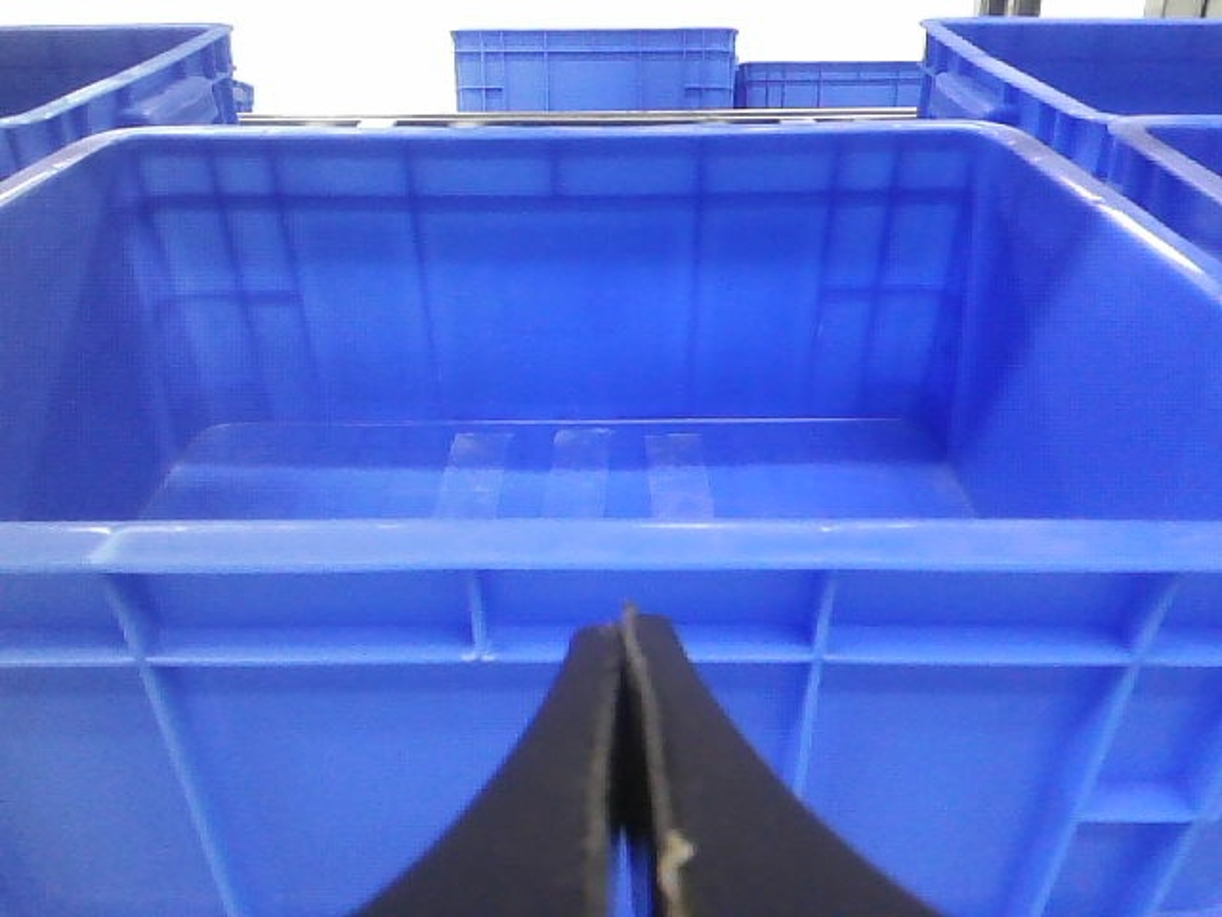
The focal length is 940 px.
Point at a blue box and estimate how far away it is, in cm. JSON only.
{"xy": [566, 67], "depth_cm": 138.7}
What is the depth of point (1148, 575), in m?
0.179
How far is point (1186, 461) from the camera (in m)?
0.293
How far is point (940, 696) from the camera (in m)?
0.198
